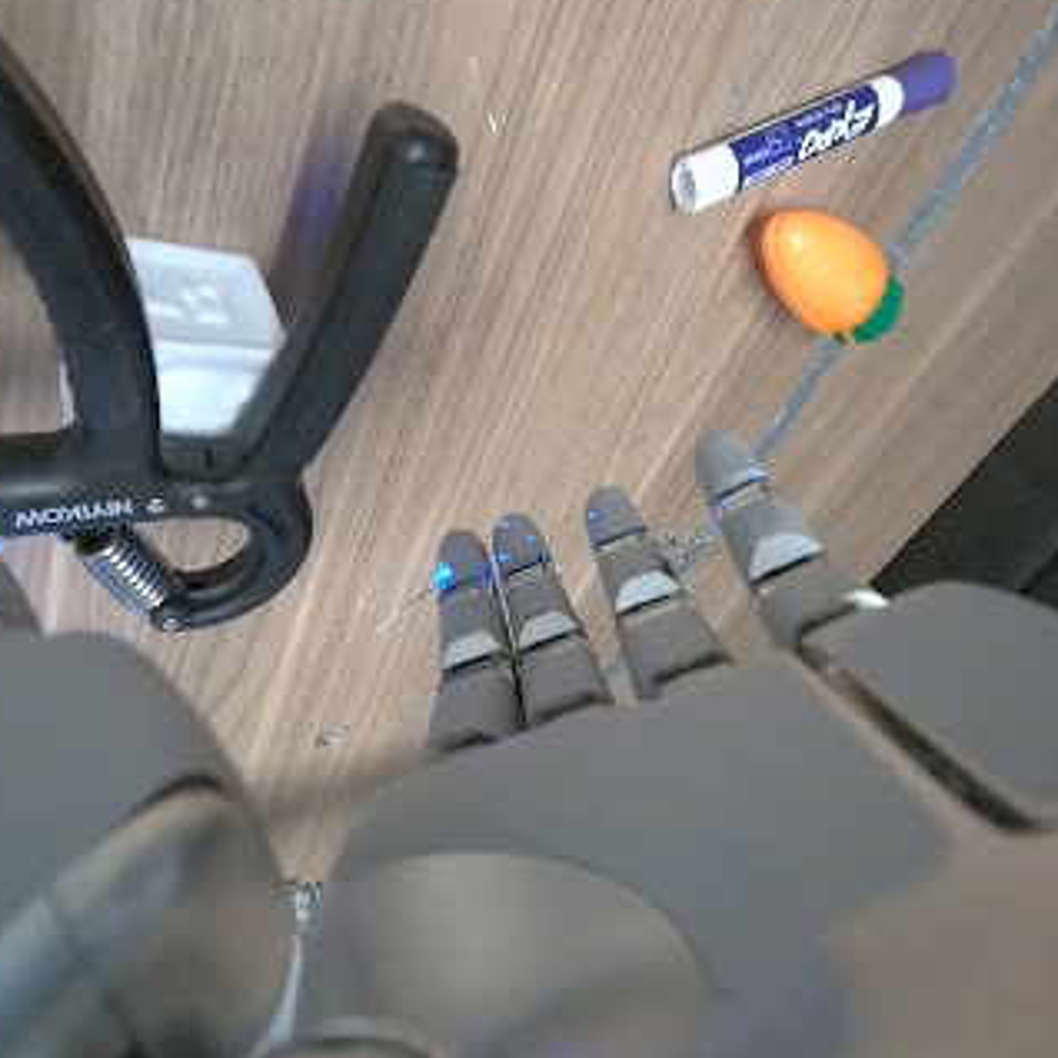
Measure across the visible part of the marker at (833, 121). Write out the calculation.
Real size ≈ 12.1 cm
Edges: (669, 193), (956, 69)
Apparent size = √((956 − 669)² + (193 − 69)²) = 313 px
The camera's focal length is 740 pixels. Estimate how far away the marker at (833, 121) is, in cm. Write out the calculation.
Depth = focal length × real size ÷ apparent size = 740 × 12.1 ÷ 313 = 28.6 cm
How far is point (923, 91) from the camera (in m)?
0.28
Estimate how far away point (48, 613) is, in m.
0.29
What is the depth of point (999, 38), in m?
0.30
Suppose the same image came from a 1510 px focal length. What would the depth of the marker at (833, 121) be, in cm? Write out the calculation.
Depth = focal length × real size ÷ apparent size = 1510 × 12.1 ÷ 313 = 58.4 cm
